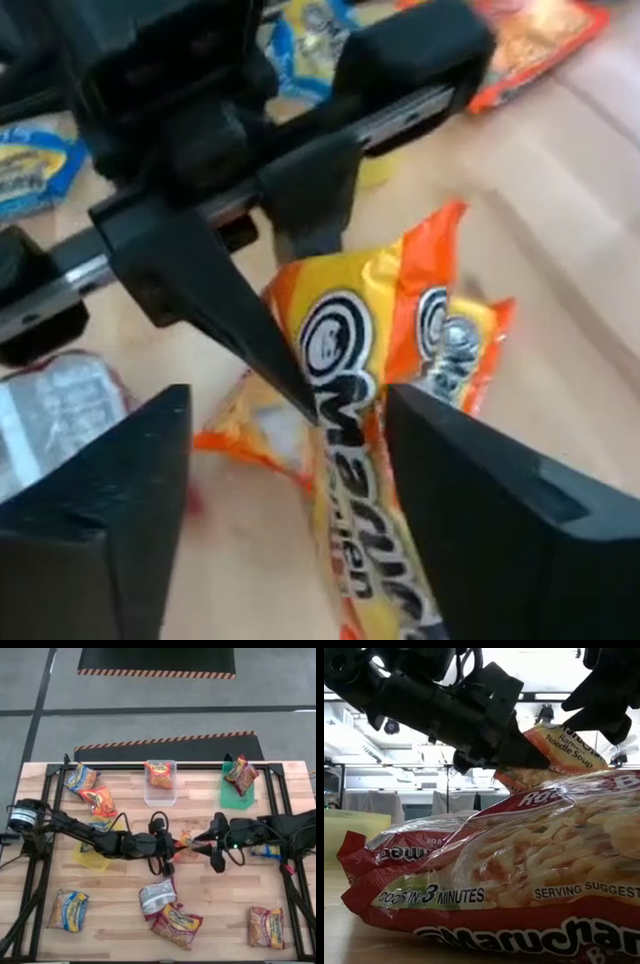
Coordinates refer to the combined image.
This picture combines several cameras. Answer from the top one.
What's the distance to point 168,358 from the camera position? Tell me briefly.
Depth: 34.1 centimeters.
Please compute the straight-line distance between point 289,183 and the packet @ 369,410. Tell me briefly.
It's about 7.0 centimeters.
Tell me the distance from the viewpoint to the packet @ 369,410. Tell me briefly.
Approximately 13.6 centimeters.
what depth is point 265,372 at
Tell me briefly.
I'd say 16.1 centimeters.
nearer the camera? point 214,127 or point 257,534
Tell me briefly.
That's point 214,127.
